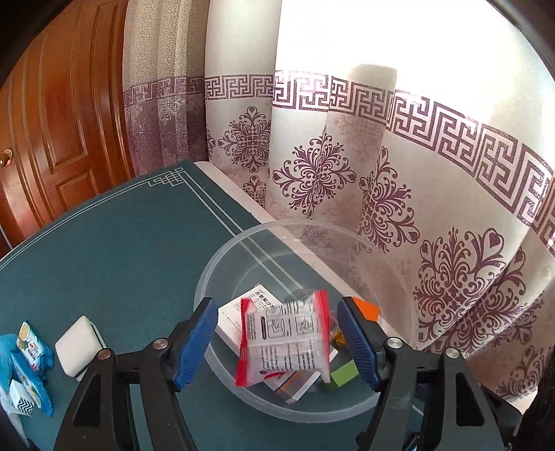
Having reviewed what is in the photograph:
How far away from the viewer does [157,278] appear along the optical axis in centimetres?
22.6

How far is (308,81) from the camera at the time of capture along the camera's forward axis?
18.8cm

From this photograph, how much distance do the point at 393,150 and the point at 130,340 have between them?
0.338 meters

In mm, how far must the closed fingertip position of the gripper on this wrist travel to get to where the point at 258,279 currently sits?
113

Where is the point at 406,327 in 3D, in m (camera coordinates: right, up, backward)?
(0.133, -0.088, -0.183)

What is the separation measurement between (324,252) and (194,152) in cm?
40.5

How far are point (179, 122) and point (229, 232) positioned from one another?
1.029ft

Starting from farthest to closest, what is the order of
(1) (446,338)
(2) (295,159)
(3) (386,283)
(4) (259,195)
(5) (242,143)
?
1. (4) (259,195)
2. (5) (242,143)
3. (2) (295,159)
4. (3) (386,283)
5. (1) (446,338)

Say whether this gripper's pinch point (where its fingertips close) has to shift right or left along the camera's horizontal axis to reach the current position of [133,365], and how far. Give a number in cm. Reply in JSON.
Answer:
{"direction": "left", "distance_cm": 5.7}

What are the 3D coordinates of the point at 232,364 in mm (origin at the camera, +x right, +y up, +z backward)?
(-38, -96, -149)

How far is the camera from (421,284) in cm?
19.0

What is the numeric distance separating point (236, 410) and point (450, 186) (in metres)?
0.276

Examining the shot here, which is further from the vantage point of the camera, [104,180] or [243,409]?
[104,180]

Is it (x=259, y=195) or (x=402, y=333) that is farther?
(x=259, y=195)

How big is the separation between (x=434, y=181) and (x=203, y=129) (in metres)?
0.537

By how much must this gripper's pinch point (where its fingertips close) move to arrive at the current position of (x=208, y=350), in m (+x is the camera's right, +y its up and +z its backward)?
(-0.056, -0.050, -0.018)

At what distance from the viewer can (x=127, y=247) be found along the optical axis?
9.88 inches

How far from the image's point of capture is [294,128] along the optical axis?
0.755ft

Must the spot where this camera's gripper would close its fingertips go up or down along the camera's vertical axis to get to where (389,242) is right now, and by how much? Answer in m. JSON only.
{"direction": "up", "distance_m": 0.037}

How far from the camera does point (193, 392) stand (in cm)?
14.6

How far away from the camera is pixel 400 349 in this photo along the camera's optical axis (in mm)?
66

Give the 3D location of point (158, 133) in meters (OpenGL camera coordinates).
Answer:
(-0.292, 0.266, -0.405)

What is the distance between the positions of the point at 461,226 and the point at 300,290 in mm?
181

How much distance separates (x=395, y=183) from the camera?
0.196 m

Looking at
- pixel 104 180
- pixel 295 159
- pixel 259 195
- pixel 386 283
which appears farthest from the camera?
pixel 104 180

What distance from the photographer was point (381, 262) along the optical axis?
24.0 cm

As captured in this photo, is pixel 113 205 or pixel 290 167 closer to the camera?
pixel 290 167
